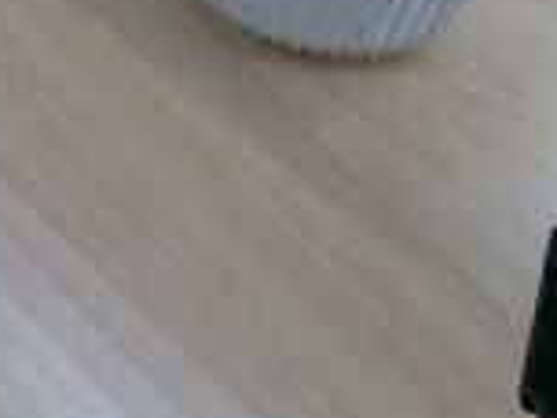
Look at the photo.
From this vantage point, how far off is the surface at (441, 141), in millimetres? 268 millimetres
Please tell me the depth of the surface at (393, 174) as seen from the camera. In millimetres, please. 255 millimetres
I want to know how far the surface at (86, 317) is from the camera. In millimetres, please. 201 millimetres
